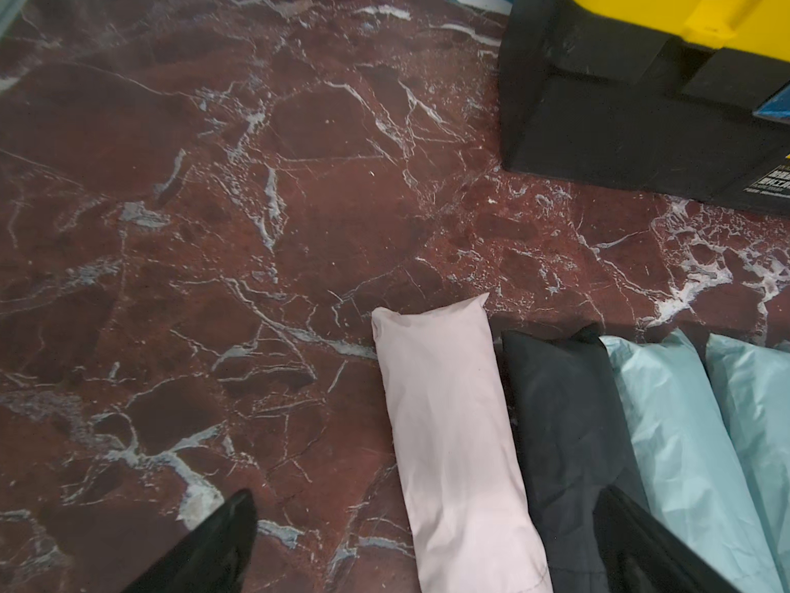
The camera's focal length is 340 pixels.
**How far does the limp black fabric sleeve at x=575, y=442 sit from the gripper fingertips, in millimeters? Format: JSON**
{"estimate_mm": 135}

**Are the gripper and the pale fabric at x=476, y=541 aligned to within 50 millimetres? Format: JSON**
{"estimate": false}

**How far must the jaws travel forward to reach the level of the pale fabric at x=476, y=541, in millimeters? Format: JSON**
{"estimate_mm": 40}

